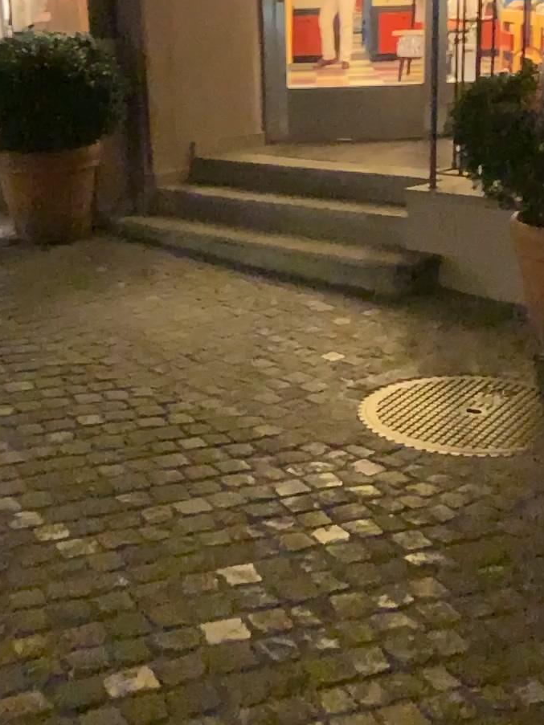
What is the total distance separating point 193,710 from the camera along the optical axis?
2461 mm

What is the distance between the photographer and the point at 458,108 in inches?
174

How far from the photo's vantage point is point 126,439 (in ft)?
12.4

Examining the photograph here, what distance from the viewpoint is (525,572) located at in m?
3.01

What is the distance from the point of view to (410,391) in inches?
165

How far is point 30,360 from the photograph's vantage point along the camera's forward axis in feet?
14.8

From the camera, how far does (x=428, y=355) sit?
180 inches

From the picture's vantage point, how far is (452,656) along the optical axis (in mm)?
2649

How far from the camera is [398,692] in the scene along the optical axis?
8.26 feet

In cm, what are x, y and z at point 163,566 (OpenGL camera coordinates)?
(-26, -48, -303)

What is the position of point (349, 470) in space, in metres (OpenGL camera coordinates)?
(0.22, -0.30, -3.59)
